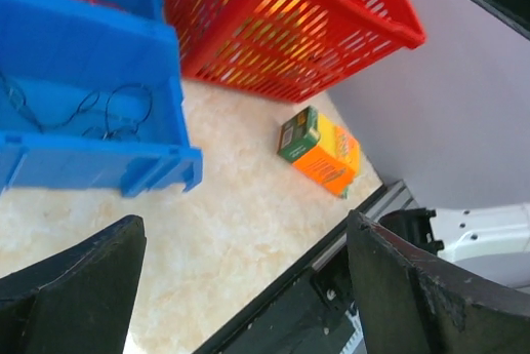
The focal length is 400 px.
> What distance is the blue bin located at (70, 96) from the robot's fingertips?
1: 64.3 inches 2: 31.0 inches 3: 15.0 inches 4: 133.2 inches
3
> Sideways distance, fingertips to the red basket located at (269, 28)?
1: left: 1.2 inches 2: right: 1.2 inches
2
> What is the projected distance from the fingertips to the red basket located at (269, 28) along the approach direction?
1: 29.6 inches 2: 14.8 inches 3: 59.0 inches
2
